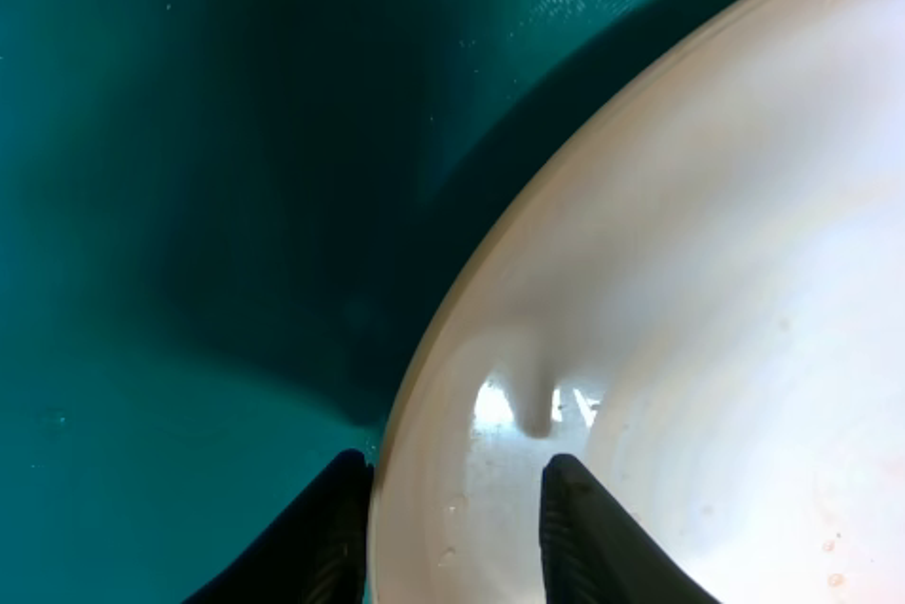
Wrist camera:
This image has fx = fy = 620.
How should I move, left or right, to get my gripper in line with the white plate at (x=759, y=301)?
right
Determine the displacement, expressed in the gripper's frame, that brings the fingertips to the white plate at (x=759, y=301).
4.9 cm to the right, 2.4 cm up and 1.5 cm forward
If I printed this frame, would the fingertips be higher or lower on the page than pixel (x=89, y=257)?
lower
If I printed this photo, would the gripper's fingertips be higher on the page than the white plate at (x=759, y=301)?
no
